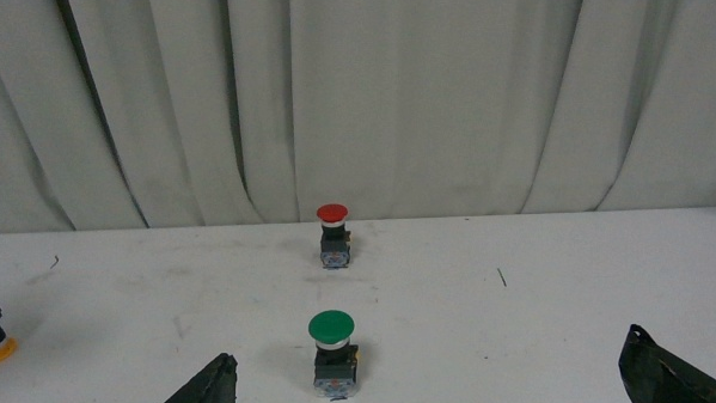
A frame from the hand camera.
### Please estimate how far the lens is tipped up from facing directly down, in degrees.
64

